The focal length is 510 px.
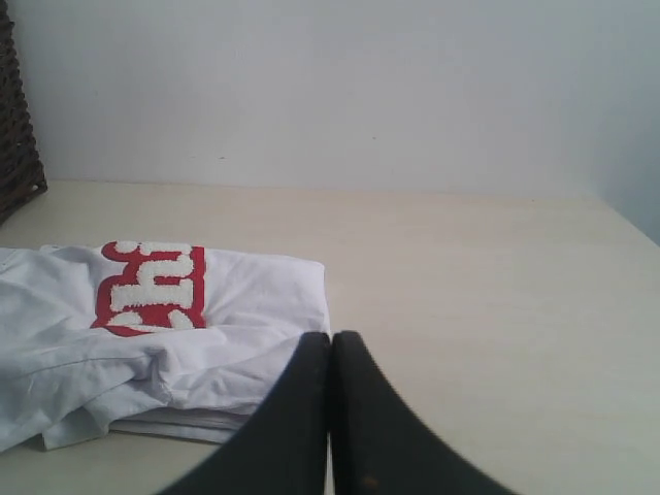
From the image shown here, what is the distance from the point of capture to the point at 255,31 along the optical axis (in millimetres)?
603

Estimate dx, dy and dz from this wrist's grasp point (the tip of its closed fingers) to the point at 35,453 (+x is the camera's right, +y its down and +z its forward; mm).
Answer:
(-183, 109, 202)

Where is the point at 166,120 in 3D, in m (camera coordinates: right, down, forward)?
(-0.208, -0.140, 0.660)

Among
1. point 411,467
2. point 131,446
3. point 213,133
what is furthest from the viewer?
point 213,133

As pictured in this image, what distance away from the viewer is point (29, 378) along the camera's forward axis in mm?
318

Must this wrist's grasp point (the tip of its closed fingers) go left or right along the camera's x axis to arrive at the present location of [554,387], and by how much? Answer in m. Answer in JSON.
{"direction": "right", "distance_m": 0.173}

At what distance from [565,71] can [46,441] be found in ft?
2.081

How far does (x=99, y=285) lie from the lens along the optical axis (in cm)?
42.1

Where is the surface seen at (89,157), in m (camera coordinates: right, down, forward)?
(-0.322, -0.096, 0.691)

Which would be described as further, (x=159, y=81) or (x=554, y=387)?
(x=159, y=81)

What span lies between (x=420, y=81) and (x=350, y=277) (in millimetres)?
275

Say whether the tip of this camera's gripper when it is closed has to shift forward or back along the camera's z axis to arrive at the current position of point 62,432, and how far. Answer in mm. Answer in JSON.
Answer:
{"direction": "forward", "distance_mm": 209}

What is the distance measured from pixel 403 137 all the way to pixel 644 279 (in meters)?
0.317

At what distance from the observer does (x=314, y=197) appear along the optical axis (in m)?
0.684

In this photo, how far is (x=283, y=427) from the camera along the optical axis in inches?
3.02

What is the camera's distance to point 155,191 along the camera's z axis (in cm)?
68.2

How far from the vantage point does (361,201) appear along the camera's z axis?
67.9cm

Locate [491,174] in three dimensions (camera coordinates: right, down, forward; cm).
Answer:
(22.2, -7.3, 69.4)

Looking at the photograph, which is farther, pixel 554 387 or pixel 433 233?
pixel 433 233

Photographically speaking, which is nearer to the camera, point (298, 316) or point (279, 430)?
point (279, 430)

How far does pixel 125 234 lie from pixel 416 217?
347 millimetres

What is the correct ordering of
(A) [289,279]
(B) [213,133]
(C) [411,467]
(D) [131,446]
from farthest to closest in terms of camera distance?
(B) [213,133], (A) [289,279], (D) [131,446], (C) [411,467]

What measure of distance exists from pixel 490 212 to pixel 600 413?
32.9 cm

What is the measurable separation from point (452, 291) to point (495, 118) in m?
0.267

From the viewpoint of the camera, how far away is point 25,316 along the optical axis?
1.253 feet

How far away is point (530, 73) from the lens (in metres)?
0.617

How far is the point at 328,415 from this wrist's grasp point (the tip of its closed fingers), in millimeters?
23
